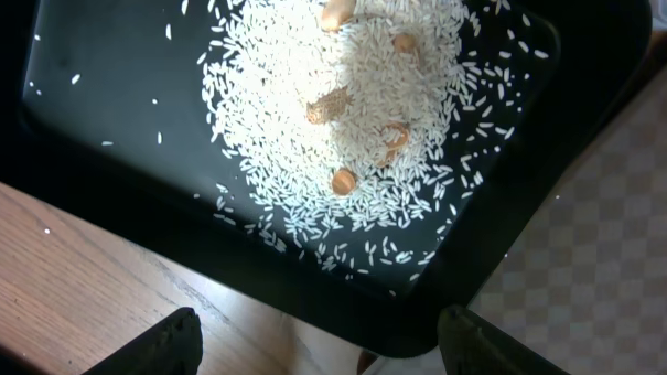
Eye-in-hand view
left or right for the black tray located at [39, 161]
From the hand's current position, the black tray located at [39, 161] is to the left.
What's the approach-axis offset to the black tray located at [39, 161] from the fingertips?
The along-axis distance from the fingertips to the black tray located at [39, 161] works out to 11 centimeters.
